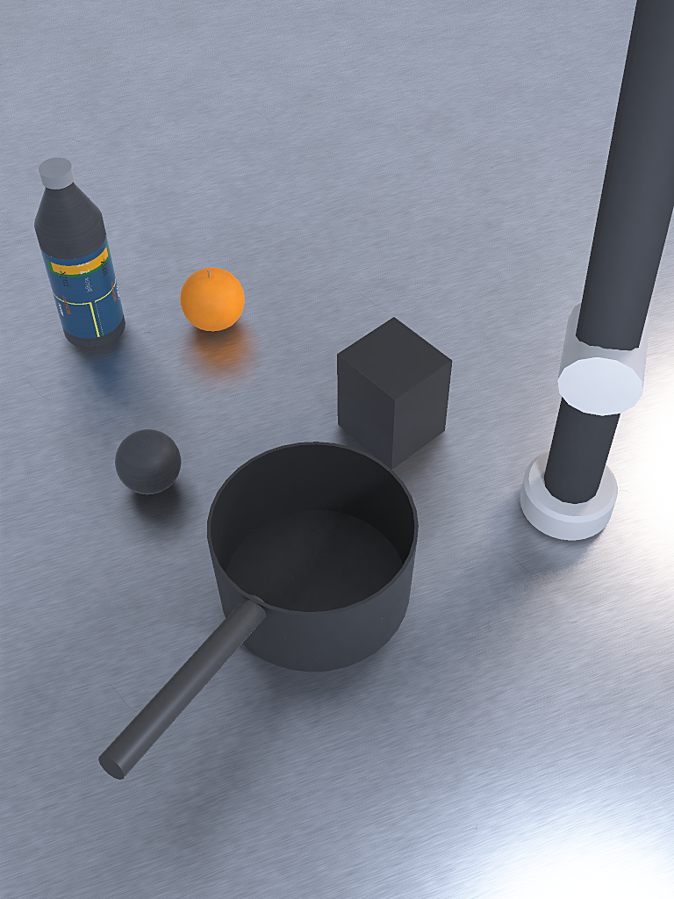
Operator: Relative to point (591, 273), how far back does the box at (392, 391) sit (mm)? Return JSON.
Robot: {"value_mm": 180}
Operator: Which has more distance from the camera: point (670, 14) or the pot at (295, 559)? Return JSON.
Robot: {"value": "pot at (295, 559)"}
Operator: How far into the scene is the bottle at (77, 259), counting from the camera (mm)? Return JSON.
Robot: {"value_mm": 1052}
Operator: how far past the ball at (147, 462) is point (299, 2), depth-wise
(in mm) Return JSON.
Robot: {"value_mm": 592}
Operator: Checking: how far is point (335, 569) from my camera right now (mm)? Return JSON.
Robot: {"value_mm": 967}
Operator: If I'm looking through this camera, how far away is point (386, 485) (mm)? Return JSON.
Robot: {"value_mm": 936}
Operator: the camera and point (366, 336) more than 2000 mm apart? Return JSON.
Robot: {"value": false}
Operator: What's the distance from my viewpoint to point (211, 429) (mm)? Return JSON.
Robot: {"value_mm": 1074}
